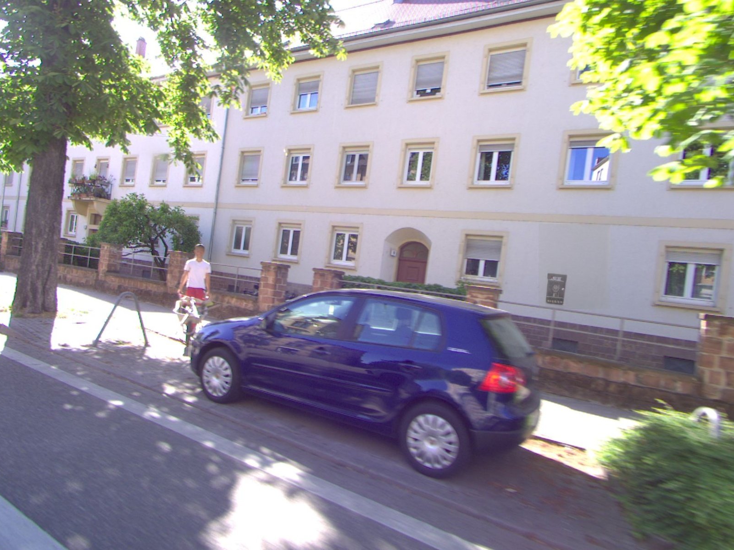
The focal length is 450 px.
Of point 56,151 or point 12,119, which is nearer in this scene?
point 12,119

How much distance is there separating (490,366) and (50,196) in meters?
8.60

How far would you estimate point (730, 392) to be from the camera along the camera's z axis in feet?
22.1

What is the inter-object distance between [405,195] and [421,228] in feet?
4.46

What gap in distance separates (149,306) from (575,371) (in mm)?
10771

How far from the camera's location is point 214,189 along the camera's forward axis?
21070mm

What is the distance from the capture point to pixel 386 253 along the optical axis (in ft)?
54.4

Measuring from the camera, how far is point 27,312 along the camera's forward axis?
812cm

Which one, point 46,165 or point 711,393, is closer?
point 711,393

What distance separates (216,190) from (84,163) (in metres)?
11.9

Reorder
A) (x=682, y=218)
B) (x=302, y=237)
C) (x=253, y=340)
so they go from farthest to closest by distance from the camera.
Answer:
(x=302, y=237), (x=682, y=218), (x=253, y=340)

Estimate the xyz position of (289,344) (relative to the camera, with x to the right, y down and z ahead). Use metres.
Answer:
(-0.79, 0.68, 4.56)

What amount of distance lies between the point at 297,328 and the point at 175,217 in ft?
51.5

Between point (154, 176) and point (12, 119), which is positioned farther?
point (154, 176)

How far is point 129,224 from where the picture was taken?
17.2 m

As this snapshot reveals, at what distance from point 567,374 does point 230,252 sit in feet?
52.7

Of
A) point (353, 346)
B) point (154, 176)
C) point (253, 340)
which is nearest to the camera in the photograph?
point (353, 346)

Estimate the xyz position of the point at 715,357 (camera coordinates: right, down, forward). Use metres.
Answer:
(5.14, 1.17, 6.85)

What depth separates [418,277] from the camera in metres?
16.5

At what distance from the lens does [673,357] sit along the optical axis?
39.6ft

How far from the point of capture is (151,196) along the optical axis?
23327 mm

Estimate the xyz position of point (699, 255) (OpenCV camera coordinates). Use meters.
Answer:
(8.64, -0.49, 12.14)

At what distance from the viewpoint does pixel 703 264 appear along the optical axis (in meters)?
12.1
